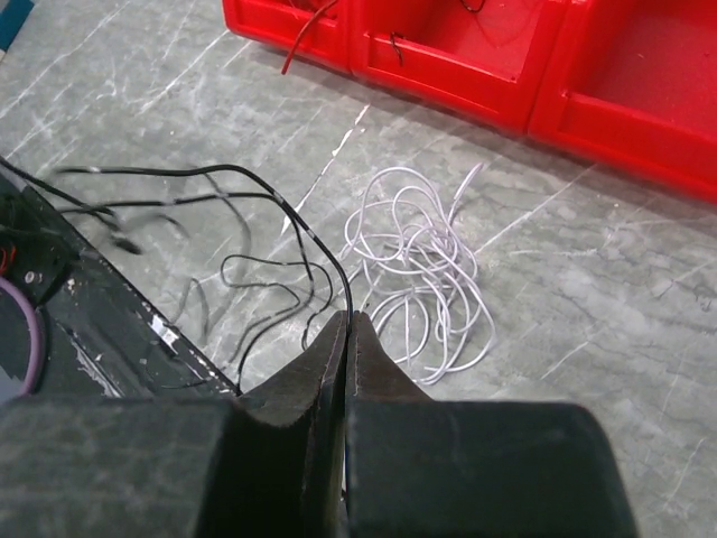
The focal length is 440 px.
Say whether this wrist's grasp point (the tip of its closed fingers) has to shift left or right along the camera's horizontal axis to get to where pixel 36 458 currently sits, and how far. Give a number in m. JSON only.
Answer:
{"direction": "left", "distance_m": 0.018}

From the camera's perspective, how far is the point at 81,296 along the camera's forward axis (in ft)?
1.18

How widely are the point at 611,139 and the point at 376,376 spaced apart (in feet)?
0.64

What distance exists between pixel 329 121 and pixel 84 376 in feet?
0.89

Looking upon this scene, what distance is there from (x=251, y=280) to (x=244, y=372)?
0.207ft

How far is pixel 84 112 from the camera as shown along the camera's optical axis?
0.42 m

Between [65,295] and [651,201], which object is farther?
[65,295]

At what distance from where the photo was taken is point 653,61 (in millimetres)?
249

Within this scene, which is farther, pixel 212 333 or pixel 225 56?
pixel 225 56

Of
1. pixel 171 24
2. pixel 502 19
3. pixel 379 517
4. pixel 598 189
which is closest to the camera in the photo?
pixel 379 517

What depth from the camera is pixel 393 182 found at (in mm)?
290

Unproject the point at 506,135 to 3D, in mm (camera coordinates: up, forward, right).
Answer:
(82, 271, 86)

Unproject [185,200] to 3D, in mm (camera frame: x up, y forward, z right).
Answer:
(53, 348, -145)

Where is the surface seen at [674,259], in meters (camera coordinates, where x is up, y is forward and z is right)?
(0.004, 0.226, 0.159)

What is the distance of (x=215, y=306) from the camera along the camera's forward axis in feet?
1.03

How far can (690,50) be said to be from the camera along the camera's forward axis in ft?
0.80

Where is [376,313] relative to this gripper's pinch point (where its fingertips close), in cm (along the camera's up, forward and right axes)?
(-1.0, 12.4, 1.1)

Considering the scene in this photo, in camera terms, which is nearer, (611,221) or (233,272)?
(611,221)

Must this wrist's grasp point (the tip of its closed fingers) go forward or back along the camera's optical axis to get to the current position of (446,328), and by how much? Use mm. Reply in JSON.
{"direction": "forward", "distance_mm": 108}

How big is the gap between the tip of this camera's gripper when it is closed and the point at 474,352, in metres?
0.12

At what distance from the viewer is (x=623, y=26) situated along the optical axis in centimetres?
25.7

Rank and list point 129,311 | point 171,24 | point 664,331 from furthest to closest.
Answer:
point 171,24, point 129,311, point 664,331

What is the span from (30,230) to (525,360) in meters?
0.42

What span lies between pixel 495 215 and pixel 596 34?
10.3 centimetres

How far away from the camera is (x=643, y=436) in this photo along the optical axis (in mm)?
214

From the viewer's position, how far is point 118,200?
1.225 ft

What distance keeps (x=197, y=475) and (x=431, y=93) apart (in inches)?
10.37
